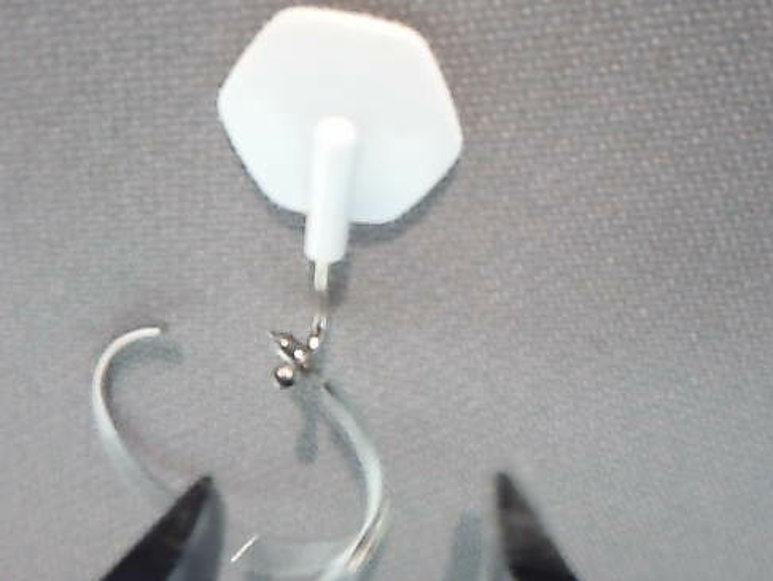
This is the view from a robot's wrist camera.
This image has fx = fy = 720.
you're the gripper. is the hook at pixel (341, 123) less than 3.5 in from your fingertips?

yes

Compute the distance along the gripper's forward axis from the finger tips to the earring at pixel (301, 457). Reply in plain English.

Ignoring sideways offset, the earring at pixel (301, 457) is ahead of the fingertips along the gripper's pointing direction by 0.028 m.

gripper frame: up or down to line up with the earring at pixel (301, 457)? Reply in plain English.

For pointing at the earring at pixel (301, 457), the required vertical shift in the tool frame is down.

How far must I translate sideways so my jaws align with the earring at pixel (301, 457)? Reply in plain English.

The lateral offset of the earring at pixel (301, 457) from the gripper fingertips is 0.016 m left.

